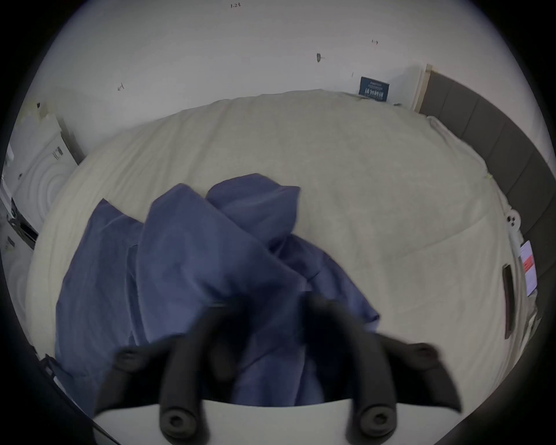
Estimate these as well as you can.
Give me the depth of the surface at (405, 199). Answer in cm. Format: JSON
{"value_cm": 18.5}

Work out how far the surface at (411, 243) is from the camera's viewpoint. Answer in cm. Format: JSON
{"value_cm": 14.9}

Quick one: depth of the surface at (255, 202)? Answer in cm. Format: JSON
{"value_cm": 22.3}

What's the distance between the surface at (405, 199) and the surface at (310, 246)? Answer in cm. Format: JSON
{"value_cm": 15.1}

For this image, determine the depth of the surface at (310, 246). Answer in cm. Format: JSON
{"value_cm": 19.5}

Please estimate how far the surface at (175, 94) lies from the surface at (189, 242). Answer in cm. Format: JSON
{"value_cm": 79.8}

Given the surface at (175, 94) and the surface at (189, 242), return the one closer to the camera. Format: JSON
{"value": "surface at (189, 242)"}

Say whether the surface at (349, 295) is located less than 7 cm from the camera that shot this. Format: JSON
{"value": false}

